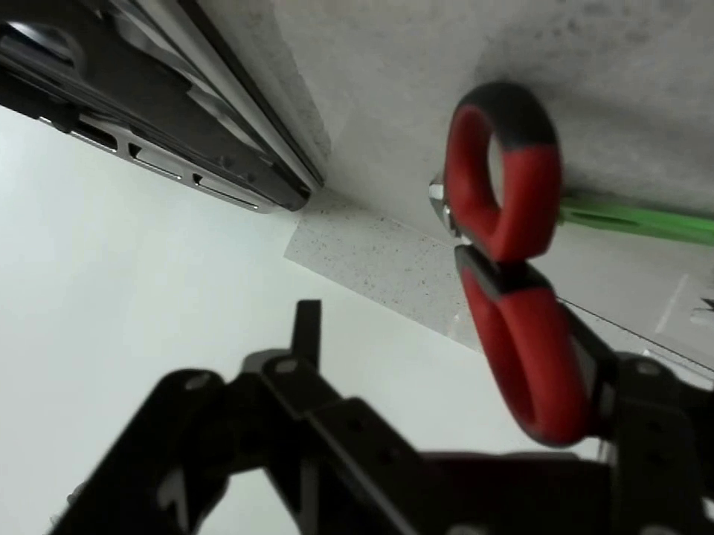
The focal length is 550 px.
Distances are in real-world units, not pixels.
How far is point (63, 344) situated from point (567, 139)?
78.9 cm

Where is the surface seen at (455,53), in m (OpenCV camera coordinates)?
(0.024, -0.054, 0.139)

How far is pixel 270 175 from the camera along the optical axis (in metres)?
0.430

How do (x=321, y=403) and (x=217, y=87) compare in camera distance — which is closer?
(x=321, y=403)

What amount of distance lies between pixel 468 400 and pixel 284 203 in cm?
36.1

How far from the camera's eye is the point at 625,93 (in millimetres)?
120

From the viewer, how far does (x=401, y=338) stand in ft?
2.361

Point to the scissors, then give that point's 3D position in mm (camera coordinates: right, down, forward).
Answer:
(512, 278), at (41, 3, 149)

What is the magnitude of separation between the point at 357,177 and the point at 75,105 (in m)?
0.394

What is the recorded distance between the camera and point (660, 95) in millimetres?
115

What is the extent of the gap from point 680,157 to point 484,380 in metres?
0.606

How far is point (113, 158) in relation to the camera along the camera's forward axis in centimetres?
73.3

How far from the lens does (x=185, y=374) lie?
0.366 ft

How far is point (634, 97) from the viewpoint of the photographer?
0.397 feet

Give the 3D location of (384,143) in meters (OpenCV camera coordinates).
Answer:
(0.014, -0.064, 0.281)

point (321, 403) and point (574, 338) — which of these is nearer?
point (321, 403)

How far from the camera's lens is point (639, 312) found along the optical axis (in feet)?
1.638

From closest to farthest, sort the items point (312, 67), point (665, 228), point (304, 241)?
point (665, 228) < point (312, 67) < point (304, 241)
